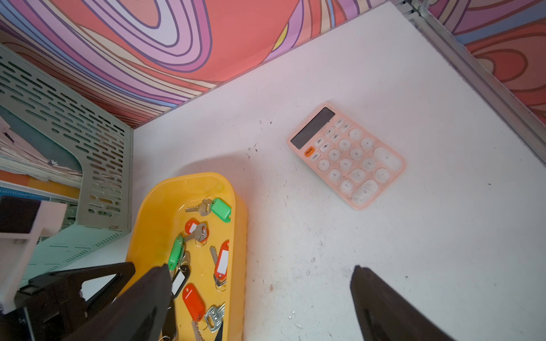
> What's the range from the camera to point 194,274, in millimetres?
About 294mm from the camera.
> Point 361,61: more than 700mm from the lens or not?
no
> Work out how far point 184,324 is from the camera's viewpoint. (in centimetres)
Roughly 27.0cm.
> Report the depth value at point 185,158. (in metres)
0.393m or so.
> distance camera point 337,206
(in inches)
I'd estimate 10.1in.
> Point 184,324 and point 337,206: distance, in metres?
~0.264m
